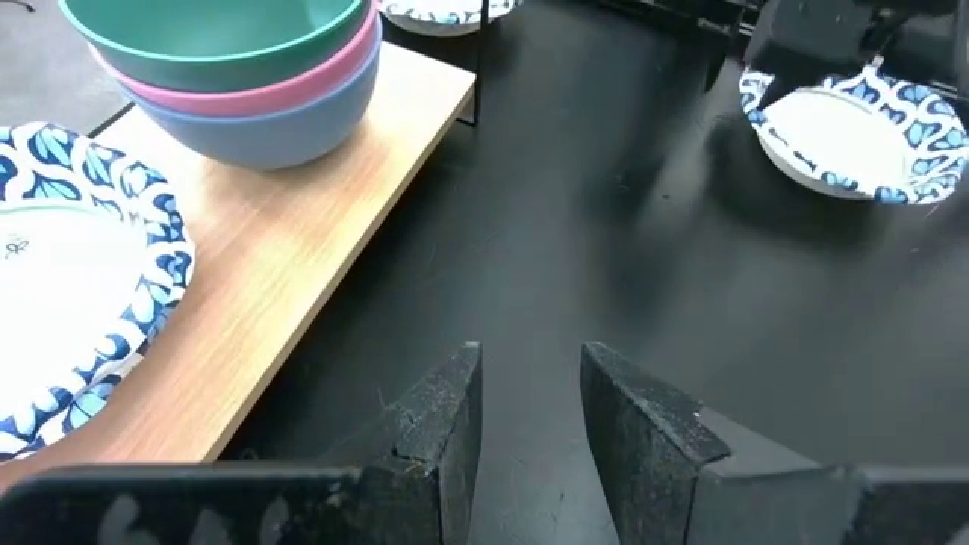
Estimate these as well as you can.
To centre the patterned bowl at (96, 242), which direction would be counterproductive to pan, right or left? right
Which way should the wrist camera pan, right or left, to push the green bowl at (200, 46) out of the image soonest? right
